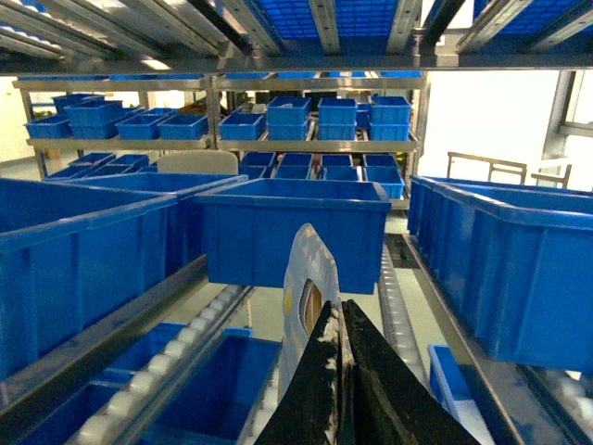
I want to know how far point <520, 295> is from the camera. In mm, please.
approximately 406 mm
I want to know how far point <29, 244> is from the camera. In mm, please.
approximately 372 mm
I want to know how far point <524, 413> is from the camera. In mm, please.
approximately 362 mm
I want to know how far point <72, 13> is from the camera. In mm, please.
approximately 668 mm
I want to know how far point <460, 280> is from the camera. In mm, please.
approximately 556 mm
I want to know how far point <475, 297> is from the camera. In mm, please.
approximately 477 mm
